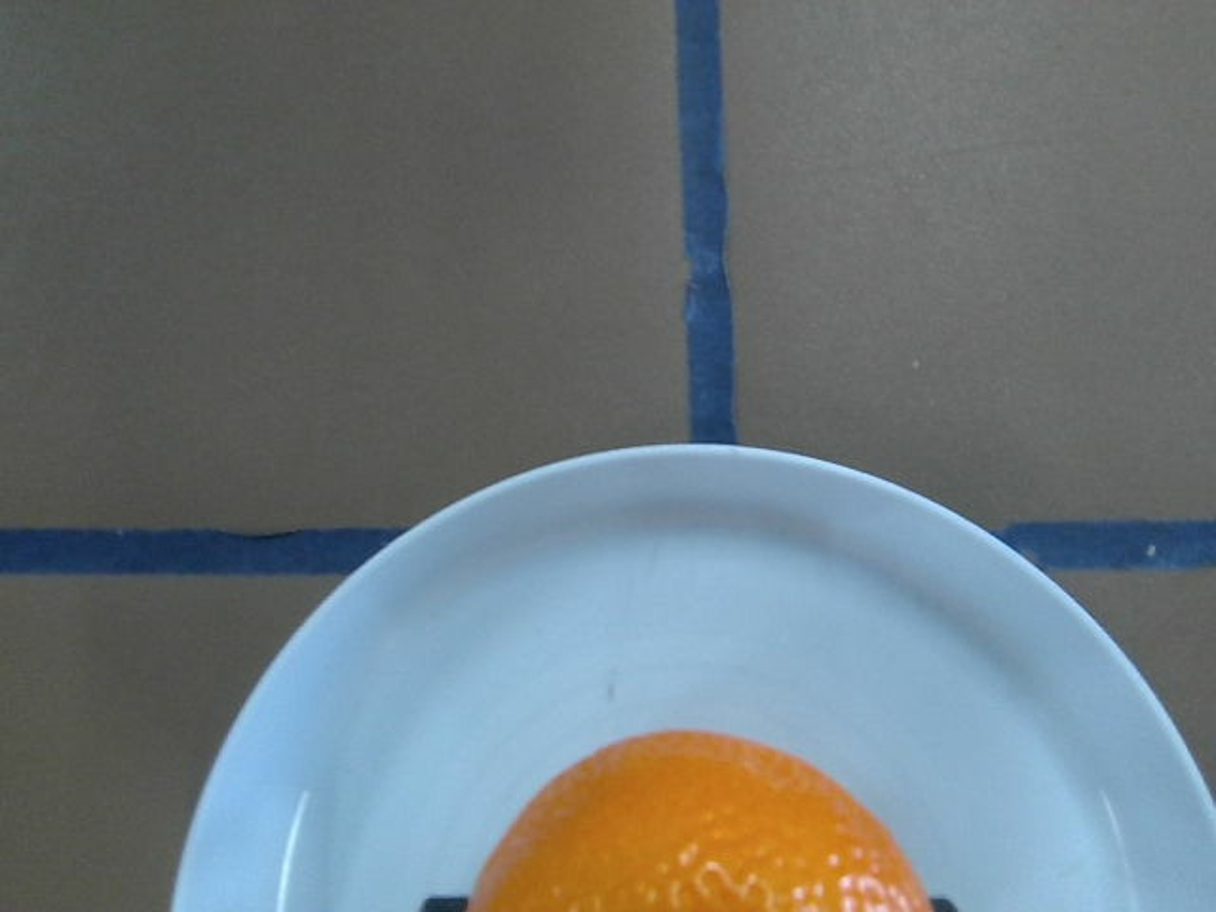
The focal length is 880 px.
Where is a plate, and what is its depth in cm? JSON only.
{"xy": [791, 603], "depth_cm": 17.6}
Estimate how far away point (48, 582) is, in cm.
18.8
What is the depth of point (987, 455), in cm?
18.1
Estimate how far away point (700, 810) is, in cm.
13.9
